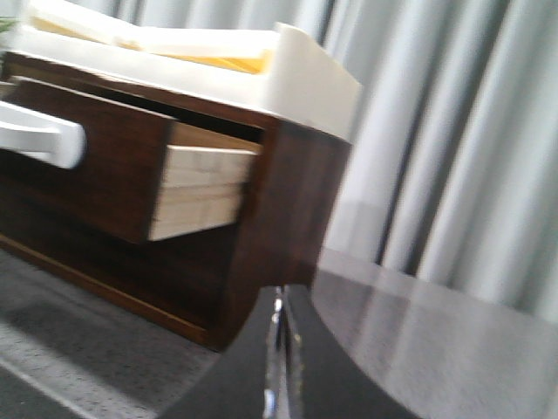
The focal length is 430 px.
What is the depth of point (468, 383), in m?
0.433
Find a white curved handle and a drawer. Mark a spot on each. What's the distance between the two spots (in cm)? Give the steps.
White curved handle: at (53, 140), depth ≈ 27.3 cm
Drawer: at (144, 175), depth ≈ 25.8 cm
Gap across the image ≈ 6.6 cm
Depth gap = 27.3 - 25.8 = 1.5 cm
Total distance = sqrt(gap across the image^2 + depth gap^2) = sqrt(6.6^2 + 1.5^2) = 6.8 cm
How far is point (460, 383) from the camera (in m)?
0.429
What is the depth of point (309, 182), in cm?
45.9
